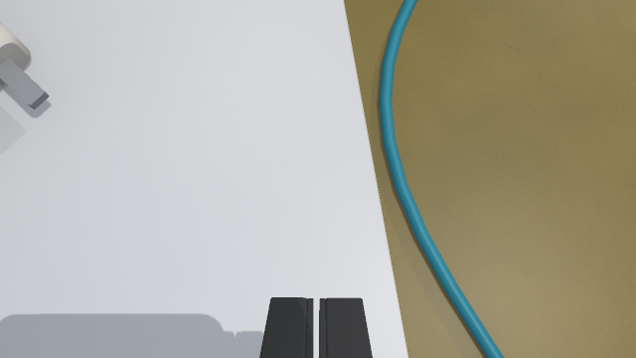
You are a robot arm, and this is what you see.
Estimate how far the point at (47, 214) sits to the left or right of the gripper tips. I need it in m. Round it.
0.08 meters to the left
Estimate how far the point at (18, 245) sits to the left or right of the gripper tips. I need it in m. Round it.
0.09 meters to the left
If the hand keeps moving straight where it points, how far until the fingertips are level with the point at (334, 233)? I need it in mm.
About 71 millimeters
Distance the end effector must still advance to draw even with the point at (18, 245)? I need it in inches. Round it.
About 3 inches
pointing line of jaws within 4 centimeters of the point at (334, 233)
Yep
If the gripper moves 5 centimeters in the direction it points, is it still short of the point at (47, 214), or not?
Yep
